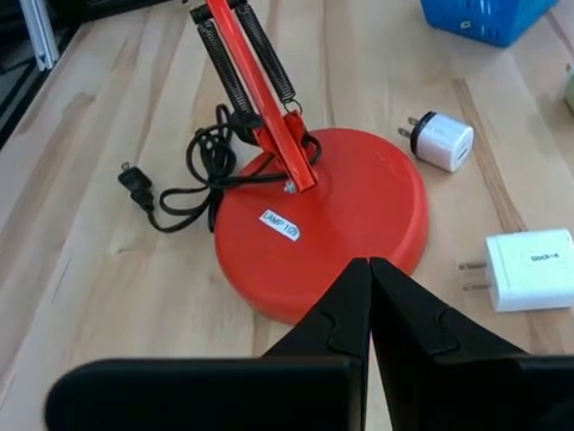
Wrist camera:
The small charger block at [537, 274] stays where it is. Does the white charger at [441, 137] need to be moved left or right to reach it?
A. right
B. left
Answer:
A
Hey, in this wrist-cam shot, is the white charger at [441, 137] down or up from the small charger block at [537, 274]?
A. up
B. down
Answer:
A
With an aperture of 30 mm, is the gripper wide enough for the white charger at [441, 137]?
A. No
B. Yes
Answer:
A
